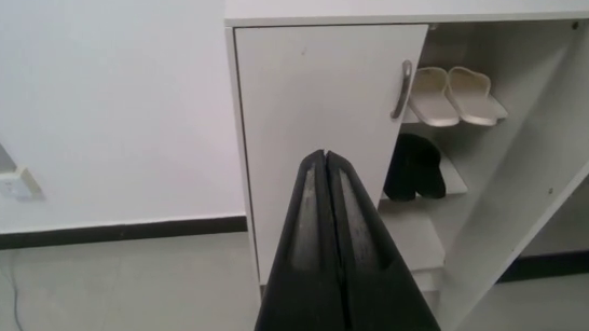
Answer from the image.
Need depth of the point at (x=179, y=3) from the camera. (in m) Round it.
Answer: 0.71 m
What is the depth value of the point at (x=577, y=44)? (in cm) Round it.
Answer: 56 cm
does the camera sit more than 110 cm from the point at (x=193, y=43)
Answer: No
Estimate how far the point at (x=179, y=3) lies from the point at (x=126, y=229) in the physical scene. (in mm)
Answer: 740 mm
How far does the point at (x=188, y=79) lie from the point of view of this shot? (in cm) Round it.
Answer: 82 cm
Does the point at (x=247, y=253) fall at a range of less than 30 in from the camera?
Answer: No
